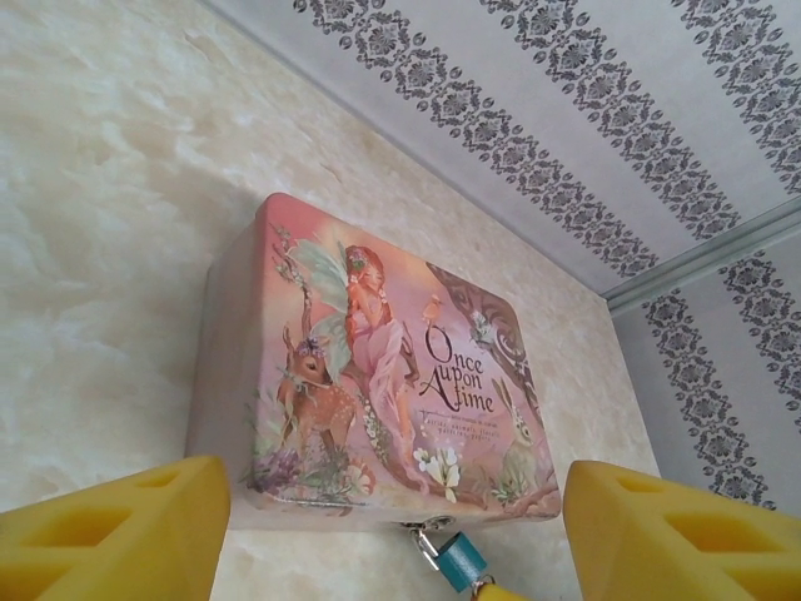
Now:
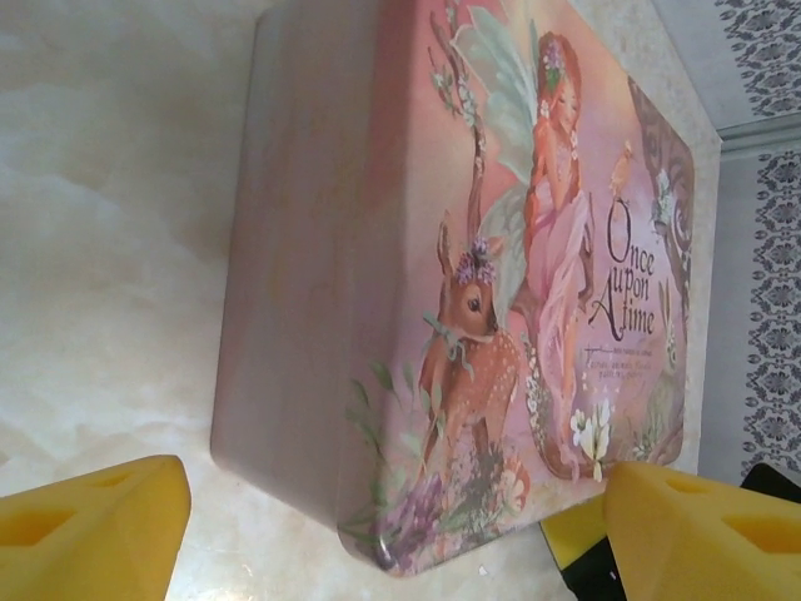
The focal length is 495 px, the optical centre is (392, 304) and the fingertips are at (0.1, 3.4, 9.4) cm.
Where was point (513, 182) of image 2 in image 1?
[334, 311]
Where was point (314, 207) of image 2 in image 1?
[228, 336]
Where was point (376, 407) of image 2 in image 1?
[253, 409]
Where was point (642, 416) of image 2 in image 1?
[498, 469]
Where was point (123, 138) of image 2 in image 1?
[132, 322]
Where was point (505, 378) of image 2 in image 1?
[344, 412]
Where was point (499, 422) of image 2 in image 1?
[343, 435]
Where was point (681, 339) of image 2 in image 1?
[533, 422]
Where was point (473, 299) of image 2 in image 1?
[310, 364]
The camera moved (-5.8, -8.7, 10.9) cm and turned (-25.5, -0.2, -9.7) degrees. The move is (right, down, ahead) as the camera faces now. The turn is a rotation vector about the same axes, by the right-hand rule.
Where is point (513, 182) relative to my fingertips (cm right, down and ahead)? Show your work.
Same point in image 1: (334, 311)
Lens distortion: small
Corrected for the turn = (334, 311) rotated by (25.5, 0.2, 9.7) degrees = (350, 66)
Parallax in x = 350 − 513 = -163 px
Pixels from centre = 350 − 392 = -42 px
Depth = (focal length × move right − pixels from centre × move ahead) / parallax = (495 × (-5.8) − (-42) × 10.9) / (-163) = (-2871 − (-457.8)) / (-163) = -2413.2 / (-163) = 14.8 cm
Right of the camera = (x − centre x) × depth / focal length = (513 − 392) × 14.8 / 495 = 3.6 cm
Down from the camera = (y − centre y) × depth / focal length = (182 − 304) × 14.8 / 495 = -3.6 cm
Offset = (right, down, depth) − fingertips = (3.6, -3.6, 14.8) − (0.1, 3.4, 9.4) = (3.5, -7.0, 5.4) cm
Between the fingers? no
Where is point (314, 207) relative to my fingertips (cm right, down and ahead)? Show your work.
Same point in image 1: (228, 336)
Lens distortion: small
Corrected for the turn = (228, 336) rotated by (25.5, 0.2, 9.7) degrees = (232, 75)
Parallax in y = 75 − 207 = -132 px
Pixels from centre = 75 − 304 = -229 px
Depth = (focal length × move down − pixels from centre × move ahead) / parallax = (495 × (-8.7) − (-229) × 10.9) / (-132) = (-4306.5 − (-2496.1)) / (-132) = -1810.4 / (-132) = 13.7 cm
Right of the camera = (x − centre x) × depth / focal length = (314 − 392) × 13.7 / 495 = -2.2 cm
Down from the camera = (y − centre y) × depth / focal length = (207 − 304) × 13.7 / 495 = -2.7 cm
Offset = (right, down, depth) − fingertips = (-2.2, -2.7, 13.7) − (0.1, 3.4, 9.4) = (-2.3, -6.1, 4.3) cm
Between the fingers? no
